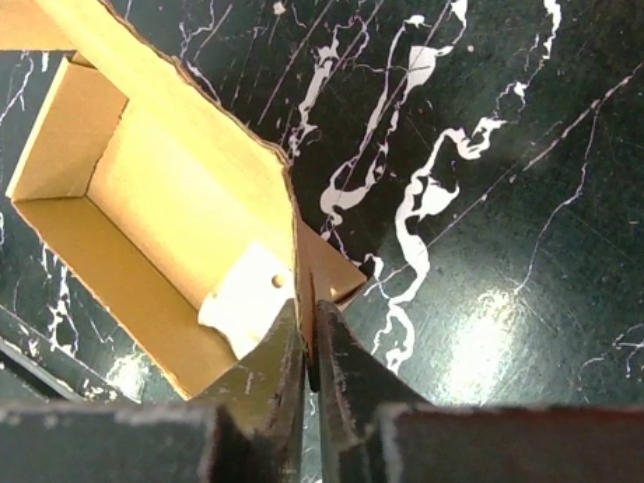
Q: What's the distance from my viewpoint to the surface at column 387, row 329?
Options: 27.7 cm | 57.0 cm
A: 27.7 cm
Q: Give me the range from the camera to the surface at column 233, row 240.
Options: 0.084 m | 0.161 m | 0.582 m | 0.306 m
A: 0.306 m
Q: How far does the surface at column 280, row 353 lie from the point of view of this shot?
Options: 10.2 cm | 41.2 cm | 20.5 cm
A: 10.2 cm
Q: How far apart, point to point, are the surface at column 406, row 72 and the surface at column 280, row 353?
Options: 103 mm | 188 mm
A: 188 mm
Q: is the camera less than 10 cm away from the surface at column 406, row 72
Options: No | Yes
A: No
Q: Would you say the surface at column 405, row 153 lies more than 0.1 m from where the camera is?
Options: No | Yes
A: Yes
